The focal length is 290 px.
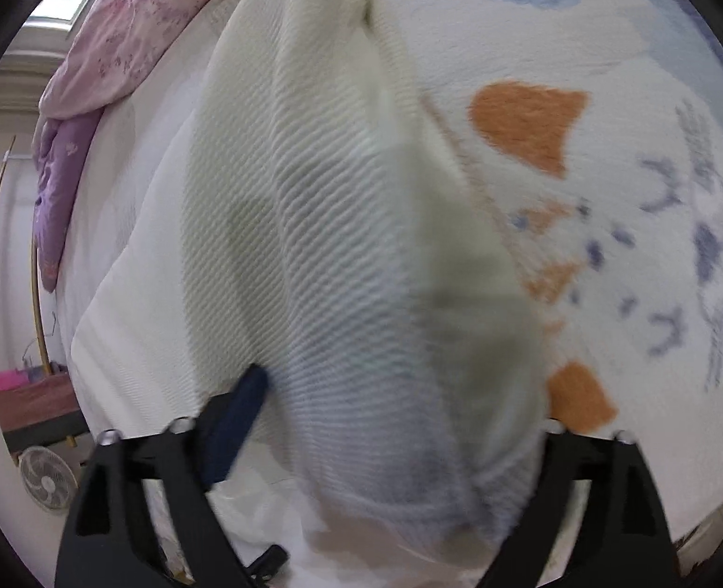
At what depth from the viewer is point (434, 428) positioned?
0.293ft

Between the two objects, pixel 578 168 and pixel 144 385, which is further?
pixel 144 385

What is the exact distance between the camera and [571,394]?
0.330 feet

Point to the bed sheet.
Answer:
[623, 276]

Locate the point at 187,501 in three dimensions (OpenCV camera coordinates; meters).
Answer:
(-0.040, 0.048, 0.045)

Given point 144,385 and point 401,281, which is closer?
point 401,281

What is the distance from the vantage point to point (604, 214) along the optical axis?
0.279 feet

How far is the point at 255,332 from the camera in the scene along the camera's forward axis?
114mm

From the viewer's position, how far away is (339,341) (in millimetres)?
98

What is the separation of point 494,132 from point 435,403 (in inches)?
4.33

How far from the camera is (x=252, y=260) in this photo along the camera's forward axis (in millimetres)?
107

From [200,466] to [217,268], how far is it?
7.5 centimetres

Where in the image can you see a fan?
[47,483]

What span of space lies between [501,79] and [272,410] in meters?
0.185

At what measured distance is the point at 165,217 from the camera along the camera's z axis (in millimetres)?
142

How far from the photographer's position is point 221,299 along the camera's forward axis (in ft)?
0.362

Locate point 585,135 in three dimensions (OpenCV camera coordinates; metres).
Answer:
(0.096, -0.067, 0.081)

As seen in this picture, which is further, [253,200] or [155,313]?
[155,313]

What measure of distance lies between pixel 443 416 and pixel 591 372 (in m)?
0.076
